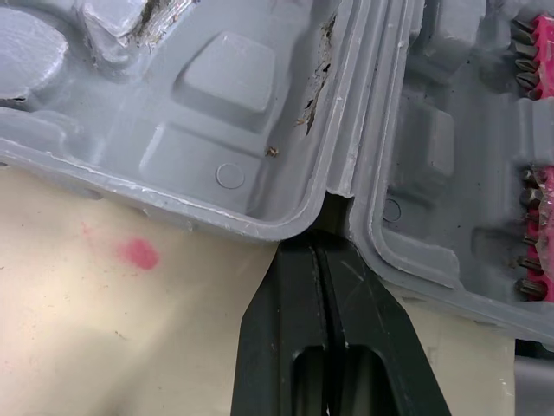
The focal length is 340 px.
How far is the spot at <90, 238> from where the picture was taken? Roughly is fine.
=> about 3 inches
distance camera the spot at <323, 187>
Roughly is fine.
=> about 3 inches
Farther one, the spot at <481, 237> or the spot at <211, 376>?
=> the spot at <481, 237>
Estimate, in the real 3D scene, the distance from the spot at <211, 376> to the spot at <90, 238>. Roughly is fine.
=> about 2 inches
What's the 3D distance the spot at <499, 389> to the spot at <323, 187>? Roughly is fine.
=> about 3 inches
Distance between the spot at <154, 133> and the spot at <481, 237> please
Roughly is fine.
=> about 4 inches
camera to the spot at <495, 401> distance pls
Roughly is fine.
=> about 4 inches
